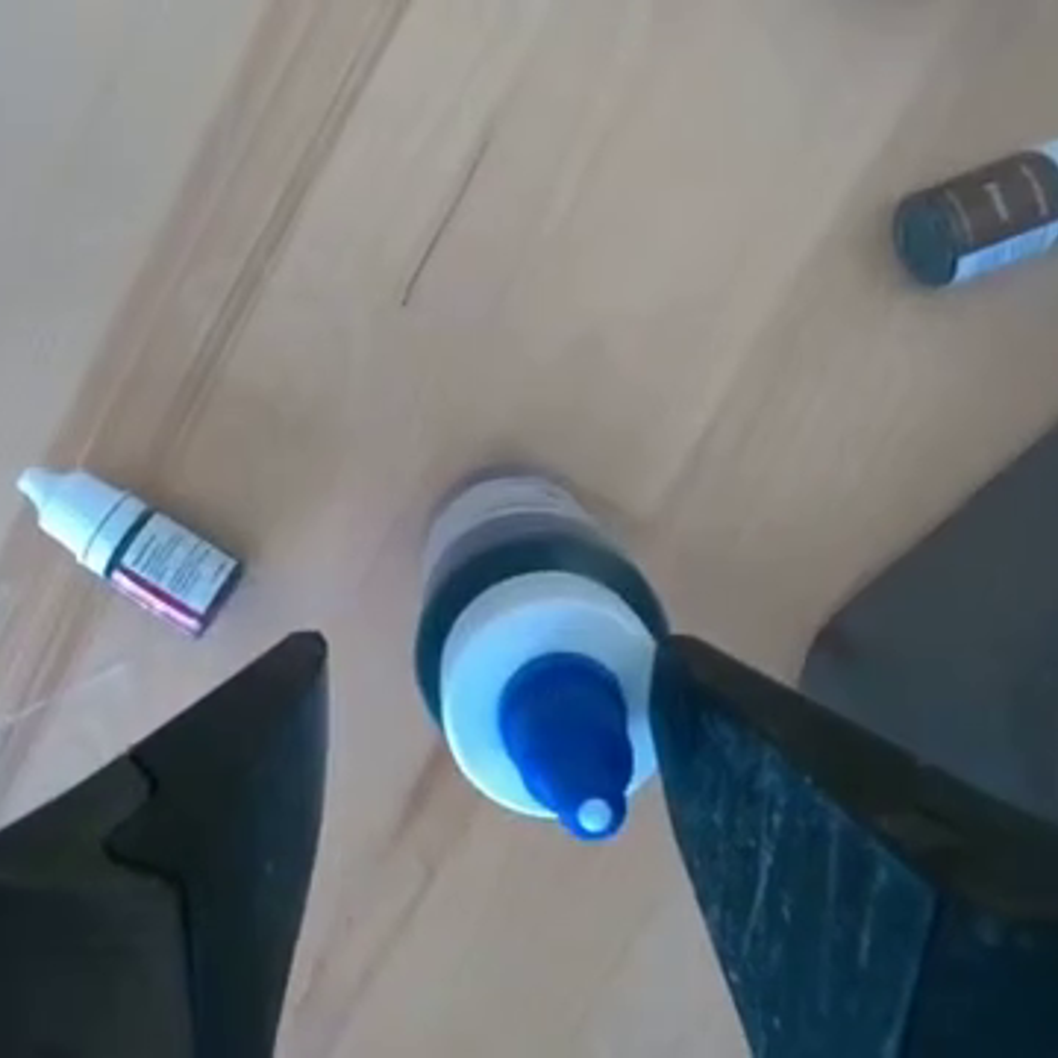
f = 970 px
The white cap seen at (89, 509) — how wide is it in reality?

0.6 in

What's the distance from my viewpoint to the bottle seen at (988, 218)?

6.7 in

